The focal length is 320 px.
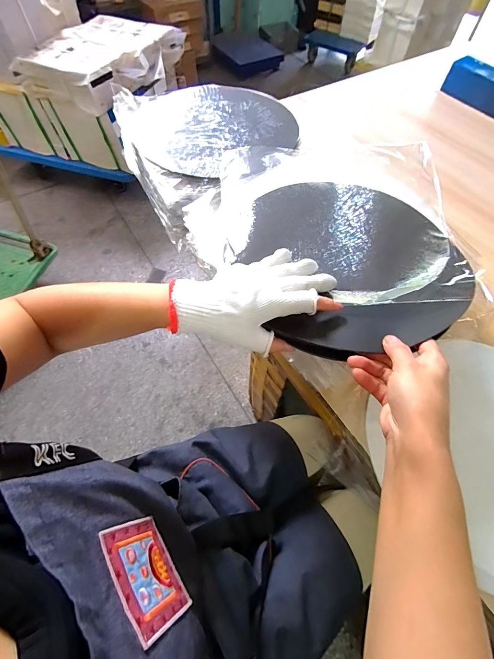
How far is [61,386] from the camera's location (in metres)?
1.27

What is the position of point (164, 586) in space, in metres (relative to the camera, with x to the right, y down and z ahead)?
(-0.069, 0.216, 0.268)

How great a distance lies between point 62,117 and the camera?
1492 millimetres

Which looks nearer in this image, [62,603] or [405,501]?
[62,603]

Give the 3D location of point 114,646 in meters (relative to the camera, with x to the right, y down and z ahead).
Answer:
(-0.084, 0.200, 0.201)

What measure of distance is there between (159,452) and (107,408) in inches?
31.88

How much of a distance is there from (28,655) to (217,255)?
0.42 meters

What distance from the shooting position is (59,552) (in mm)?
214

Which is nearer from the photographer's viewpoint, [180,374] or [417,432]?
[417,432]

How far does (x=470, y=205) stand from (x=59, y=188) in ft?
6.58

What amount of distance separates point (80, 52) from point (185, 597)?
190.3cm

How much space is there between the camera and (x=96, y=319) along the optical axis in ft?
1.12

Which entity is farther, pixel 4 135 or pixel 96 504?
pixel 4 135

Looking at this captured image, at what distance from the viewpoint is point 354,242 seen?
0.41 m

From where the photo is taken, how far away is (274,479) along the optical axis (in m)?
0.59

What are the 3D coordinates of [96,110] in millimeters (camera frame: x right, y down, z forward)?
(-635, -922, 1346)

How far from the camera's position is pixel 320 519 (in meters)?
0.51

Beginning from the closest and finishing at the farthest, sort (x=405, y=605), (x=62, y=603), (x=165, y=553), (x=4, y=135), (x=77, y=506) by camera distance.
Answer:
1. (x=62, y=603)
2. (x=405, y=605)
3. (x=77, y=506)
4. (x=165, y=553)
5. (x=4, y=135)

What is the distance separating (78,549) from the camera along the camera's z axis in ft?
0.75

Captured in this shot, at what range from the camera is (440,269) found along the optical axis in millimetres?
382

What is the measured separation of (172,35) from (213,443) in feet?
6.13

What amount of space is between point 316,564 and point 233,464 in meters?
0.18

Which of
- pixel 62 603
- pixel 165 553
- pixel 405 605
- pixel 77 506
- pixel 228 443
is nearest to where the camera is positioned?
pixel 62 603
